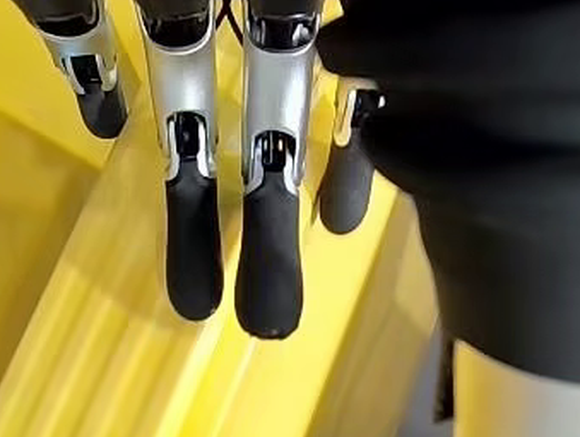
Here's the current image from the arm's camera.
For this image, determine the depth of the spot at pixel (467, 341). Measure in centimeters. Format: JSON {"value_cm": 7.1}
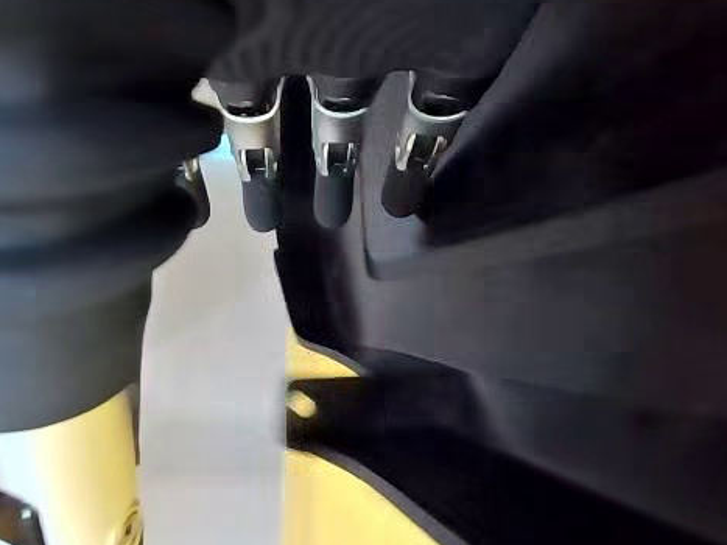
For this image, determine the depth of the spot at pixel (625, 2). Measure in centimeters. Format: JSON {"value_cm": 9.9}
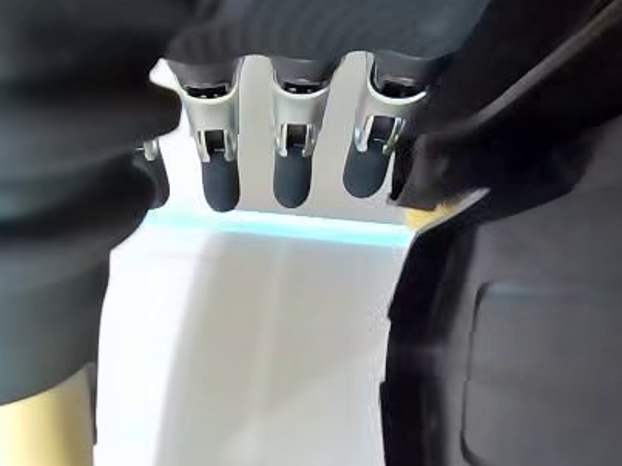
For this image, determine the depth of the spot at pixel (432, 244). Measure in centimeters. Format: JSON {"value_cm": 16.9}
